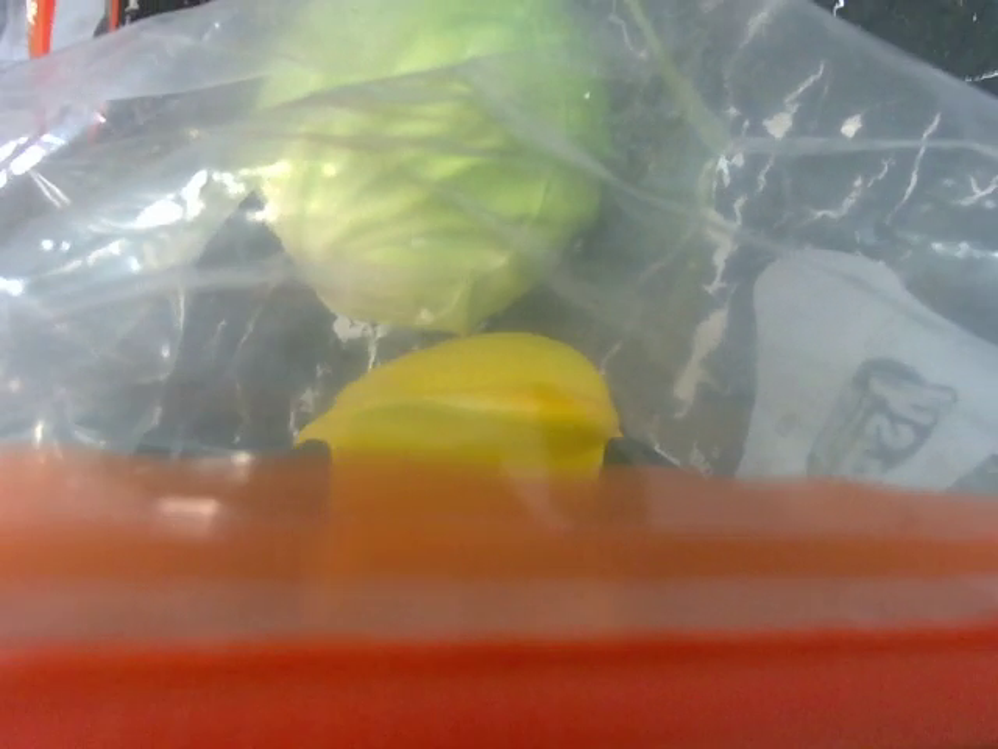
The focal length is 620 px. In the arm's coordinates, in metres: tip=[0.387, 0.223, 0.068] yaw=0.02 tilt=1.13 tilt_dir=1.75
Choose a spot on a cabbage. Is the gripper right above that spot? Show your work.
Cabbage: at (421, 206)
Where the gripper would land: (515, 465)
Error right in the image ≈ -0.028 m
Error up in the image ≈ 0.086 m
Image right, in the arm's axes = (cos(yaw), sin(yaw)) = (cos(0.02), sin(0.02)) = (1.000, 0.020)
Image up, in the arm's axes = (-sin(yaw), cos(yaw)) = (-0.020, 1.000)
Move = error right * image right + error up * image up = -0.028 * (1.000, 0.020) + 0.086 * (-0.020, 1.000) = (-0.030, 0.085) m
Target = tip + move = (0.387, 0.223) + (-0.030, 0.085) = (0.357, 0.308) m
Distance to move = sqrt((-0.030)^2 + 0.085^2) = 0.090 m
Lined up (within 0.02 m)? 0.090 >= 0.02, so no
